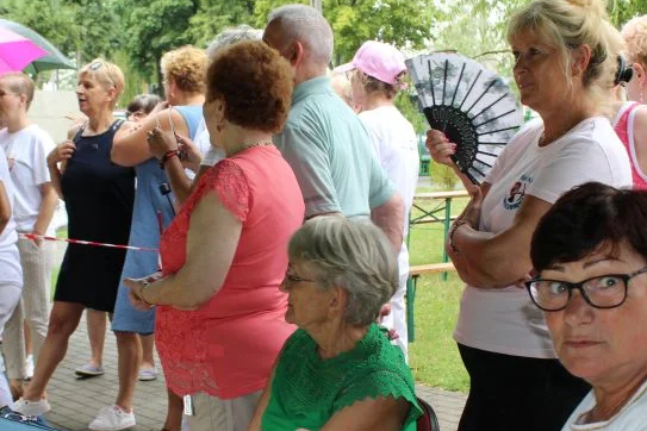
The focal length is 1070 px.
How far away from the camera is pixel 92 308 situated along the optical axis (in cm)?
596

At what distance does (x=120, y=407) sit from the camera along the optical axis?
5792 mm

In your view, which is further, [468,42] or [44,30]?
[44,30]

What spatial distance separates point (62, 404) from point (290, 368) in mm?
4059

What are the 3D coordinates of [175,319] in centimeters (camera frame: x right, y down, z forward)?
(-49, 34, 348)

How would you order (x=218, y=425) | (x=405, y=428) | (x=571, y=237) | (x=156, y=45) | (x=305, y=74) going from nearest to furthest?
(x=571, y=237)
(x=405, y=428)
(x=218, y=425)
(x=305, y=74)
(x=156, y=45)

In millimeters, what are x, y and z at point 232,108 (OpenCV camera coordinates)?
(-295, -347, 3465)

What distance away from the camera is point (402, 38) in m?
33.3

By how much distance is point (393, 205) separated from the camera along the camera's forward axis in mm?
4547

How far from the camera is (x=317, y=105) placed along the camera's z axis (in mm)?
4046

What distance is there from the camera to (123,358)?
5.64 m

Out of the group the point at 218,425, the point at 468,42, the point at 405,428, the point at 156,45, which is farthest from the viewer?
the point at 156,45

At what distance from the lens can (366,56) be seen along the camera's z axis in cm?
559

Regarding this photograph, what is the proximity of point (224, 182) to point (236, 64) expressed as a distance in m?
0.41

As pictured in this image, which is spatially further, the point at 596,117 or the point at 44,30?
the point at 44,30

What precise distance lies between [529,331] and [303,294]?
2.08ft

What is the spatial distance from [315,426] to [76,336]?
7.19 meters

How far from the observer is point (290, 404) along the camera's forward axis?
2.76 meters

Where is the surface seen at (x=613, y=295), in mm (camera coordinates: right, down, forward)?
(460, 129, 1727)

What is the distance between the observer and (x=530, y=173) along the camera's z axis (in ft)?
9.61

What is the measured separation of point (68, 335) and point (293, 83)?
2603 mm

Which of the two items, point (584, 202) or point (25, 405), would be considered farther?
point (25, 405)

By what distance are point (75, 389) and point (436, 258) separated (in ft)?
29.7
